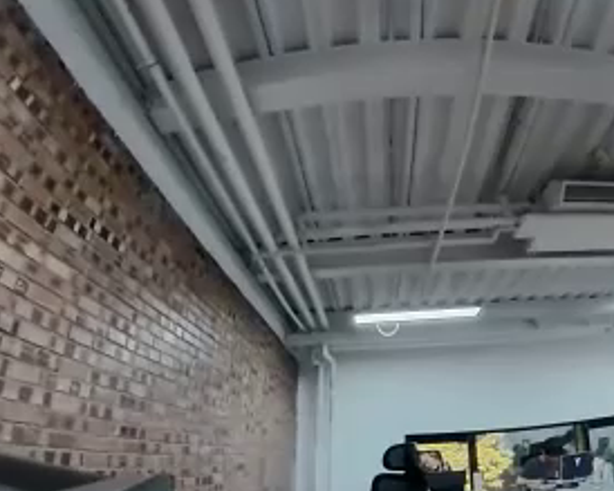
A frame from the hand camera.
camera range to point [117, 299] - 1272 mm.
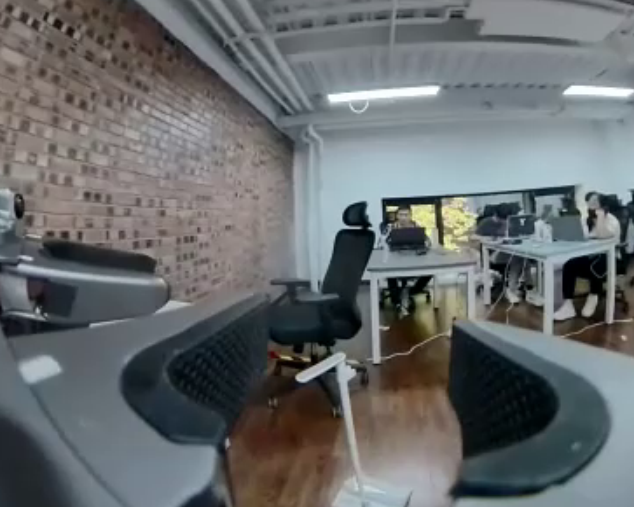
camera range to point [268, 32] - 1526 mm.
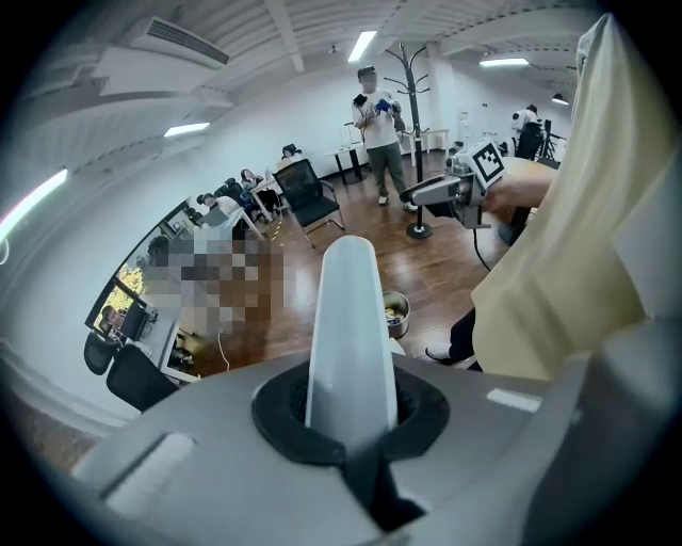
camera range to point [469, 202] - 231 mm.
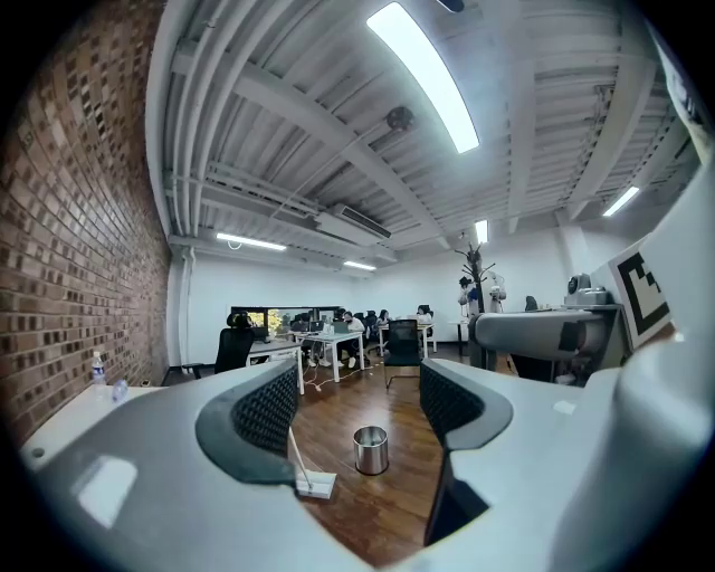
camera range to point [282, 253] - 3699 mm.
